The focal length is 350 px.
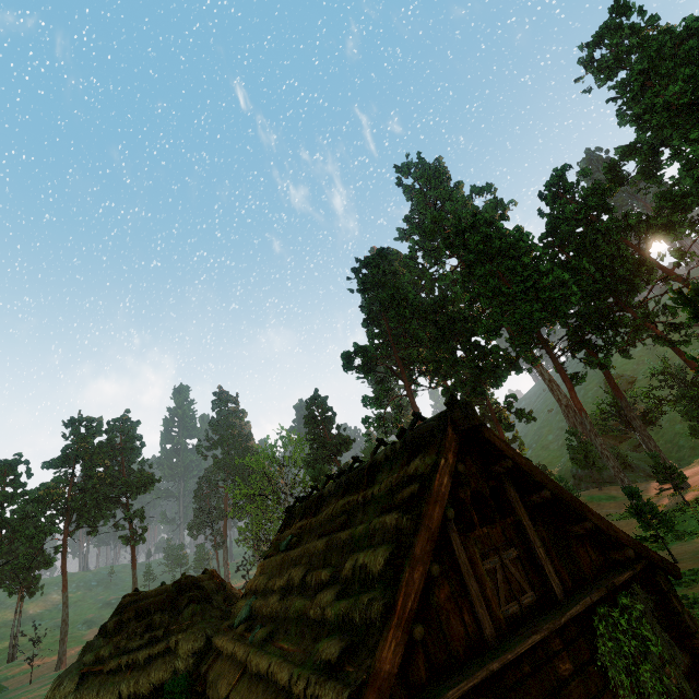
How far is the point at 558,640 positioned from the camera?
616 centimetres

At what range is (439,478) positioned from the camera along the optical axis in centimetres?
666

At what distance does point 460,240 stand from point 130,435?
67.8 m

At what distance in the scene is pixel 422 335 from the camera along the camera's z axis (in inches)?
1572

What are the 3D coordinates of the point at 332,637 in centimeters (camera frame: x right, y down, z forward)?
(-28, 482, 585)

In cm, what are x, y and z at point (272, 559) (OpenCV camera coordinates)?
(-285, 779, 1295)

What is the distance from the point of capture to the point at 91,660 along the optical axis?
1380 centimetres

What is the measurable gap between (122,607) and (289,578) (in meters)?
11.5

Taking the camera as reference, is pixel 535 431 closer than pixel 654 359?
No

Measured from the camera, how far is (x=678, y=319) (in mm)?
61594

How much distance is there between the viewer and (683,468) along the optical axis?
3403cm

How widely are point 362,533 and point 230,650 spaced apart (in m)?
6.70

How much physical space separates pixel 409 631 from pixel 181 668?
13154 mm

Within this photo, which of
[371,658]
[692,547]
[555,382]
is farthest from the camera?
[555,382]

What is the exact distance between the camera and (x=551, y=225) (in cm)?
3347

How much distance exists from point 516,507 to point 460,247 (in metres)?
33.2

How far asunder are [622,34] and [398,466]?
5469cm

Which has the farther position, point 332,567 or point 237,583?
point 237,583

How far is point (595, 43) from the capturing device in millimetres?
41031

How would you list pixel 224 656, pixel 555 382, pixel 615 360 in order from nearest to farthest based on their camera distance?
pixel 224 656, pixel 555 382, pixel 615 360

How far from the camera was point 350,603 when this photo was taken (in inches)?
234

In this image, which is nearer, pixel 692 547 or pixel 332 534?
pixel 332 534

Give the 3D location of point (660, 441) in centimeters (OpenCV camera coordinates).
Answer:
(3681, 1093, 4141)
